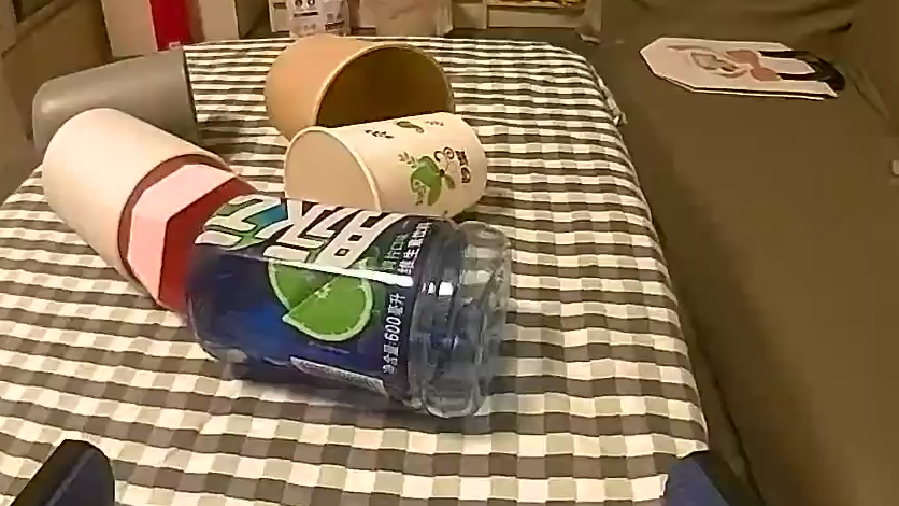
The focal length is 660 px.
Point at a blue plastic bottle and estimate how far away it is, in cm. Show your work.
Pixel: (383, 304)
Endpoints: (334, 383), (357, 210)
Apparent span = sqrt((357 - 334)^2 + (383 - 210)^2) = 175 px
Physical span ≈ 6.1 cm
Depth = focal length * physical span / apparent span = 660 * 6.1 / 175 = 23.0 cm
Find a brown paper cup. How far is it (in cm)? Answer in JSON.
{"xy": [329, 80], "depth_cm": 31.2}
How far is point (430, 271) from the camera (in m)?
0.209
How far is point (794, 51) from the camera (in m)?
1.042
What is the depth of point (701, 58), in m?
1.019
